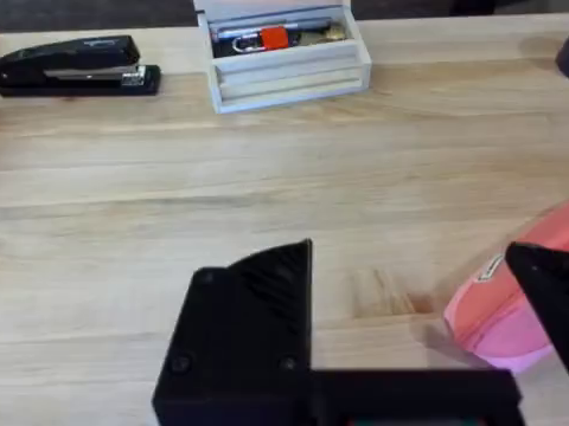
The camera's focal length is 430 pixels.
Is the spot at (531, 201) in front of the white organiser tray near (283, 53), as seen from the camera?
yes

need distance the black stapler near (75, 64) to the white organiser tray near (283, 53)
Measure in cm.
approx 23.2 cm

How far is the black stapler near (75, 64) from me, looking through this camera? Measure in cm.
Around 49.9 cm.

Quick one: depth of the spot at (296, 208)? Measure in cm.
Around 44.0 cm.

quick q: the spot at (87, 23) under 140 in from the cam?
yes

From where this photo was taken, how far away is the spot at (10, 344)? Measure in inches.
Maybe 15.2 in.

